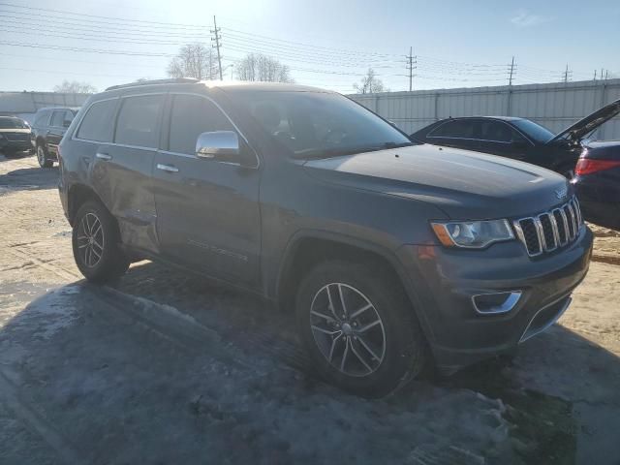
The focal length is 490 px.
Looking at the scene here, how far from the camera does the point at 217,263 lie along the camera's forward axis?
3.45 metres

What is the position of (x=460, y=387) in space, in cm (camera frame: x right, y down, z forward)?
(90, 92, 294)

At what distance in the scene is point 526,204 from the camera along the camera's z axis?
254 centimetres

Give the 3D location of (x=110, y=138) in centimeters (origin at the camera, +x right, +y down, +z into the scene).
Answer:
(-184, -87, 454)

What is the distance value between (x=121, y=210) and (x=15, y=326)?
4.05 ft

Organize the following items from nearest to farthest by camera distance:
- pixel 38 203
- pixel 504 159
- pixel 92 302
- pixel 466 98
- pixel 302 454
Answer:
pixel 302 454
pixel 504 159
pixel 92 302
pixel 38 203
pixel 466 98

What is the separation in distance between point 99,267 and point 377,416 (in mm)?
3106

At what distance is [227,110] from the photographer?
3.40 metres

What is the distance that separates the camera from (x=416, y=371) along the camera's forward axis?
2674 mm

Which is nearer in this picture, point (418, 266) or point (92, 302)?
point (418, 266)

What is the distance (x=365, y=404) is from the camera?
9.14ft

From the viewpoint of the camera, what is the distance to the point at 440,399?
2.82 meters

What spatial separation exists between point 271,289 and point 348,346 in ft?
2.02

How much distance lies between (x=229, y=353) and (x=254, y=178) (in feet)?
4.02

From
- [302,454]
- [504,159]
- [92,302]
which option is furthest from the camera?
[92,302]

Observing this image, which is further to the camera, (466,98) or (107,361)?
(466,98)

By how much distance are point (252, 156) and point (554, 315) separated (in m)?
2.02

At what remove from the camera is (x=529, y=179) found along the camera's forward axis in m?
2.86

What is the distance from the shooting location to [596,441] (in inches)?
95.7

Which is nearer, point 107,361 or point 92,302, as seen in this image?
point 107,361

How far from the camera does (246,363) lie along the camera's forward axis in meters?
3.25

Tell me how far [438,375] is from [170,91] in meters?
2.93

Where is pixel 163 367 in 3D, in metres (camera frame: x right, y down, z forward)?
(-0.96, 0.88, 3.20)
